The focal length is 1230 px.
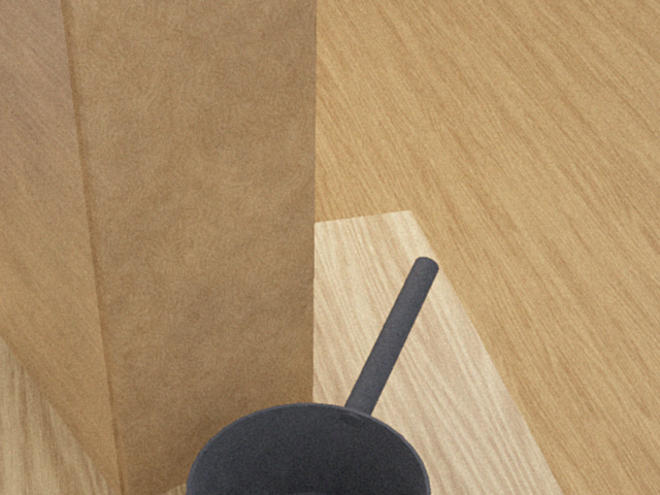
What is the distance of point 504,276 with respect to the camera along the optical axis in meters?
2.680

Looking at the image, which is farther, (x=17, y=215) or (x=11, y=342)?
(x=11, y=342)

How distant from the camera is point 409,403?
1.062 meters

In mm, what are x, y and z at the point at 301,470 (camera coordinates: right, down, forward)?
(-22, 174, 959)

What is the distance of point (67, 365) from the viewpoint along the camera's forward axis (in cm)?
96.6

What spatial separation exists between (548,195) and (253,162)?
7.105 ft

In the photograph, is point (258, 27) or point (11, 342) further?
point (11, 342)

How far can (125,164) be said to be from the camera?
0.791 meters

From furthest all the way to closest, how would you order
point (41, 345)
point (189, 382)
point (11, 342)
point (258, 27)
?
point (11, 342), point (41, 345), point (189, 382), point (258, 27)

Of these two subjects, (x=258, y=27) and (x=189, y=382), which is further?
(x=189, y=382)

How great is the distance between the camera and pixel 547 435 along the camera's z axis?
228.9 cm

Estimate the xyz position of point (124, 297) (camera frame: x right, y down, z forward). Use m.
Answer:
(-0.142, 0.034, 0.847)

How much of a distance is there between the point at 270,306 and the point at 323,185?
2035mm

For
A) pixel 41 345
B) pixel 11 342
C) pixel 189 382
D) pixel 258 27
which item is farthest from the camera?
pixel 11 342

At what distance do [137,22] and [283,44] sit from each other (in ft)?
0.371

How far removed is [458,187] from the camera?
2965 mm

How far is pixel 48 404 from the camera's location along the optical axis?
1.054m

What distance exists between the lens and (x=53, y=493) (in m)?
0.972

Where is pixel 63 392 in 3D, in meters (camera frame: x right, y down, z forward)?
(-0.218, 0.118, 1.004)

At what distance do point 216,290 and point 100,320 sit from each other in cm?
8.8

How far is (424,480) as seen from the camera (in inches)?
34.11

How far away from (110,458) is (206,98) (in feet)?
1.023

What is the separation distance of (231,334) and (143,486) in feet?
0.466
